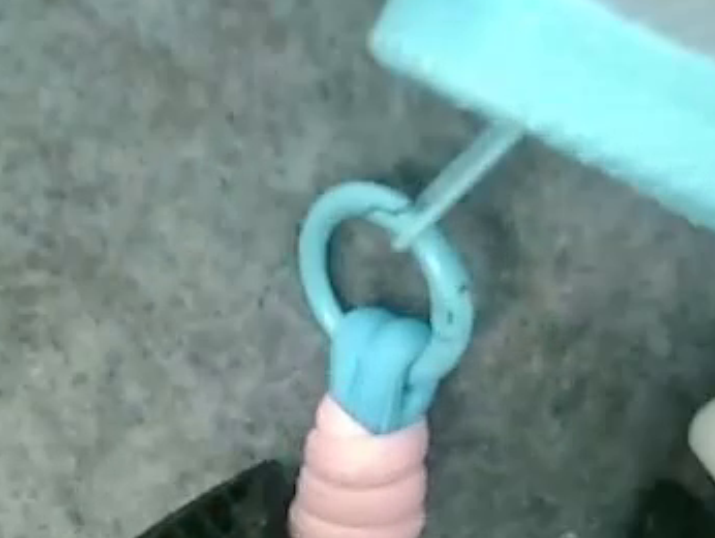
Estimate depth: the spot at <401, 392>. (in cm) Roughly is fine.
I'd estimate 10 cm.
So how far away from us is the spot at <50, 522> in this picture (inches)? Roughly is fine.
The depth is 5 in.
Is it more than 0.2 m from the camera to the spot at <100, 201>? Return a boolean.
false
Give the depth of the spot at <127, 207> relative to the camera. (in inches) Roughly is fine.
That's 4 in.
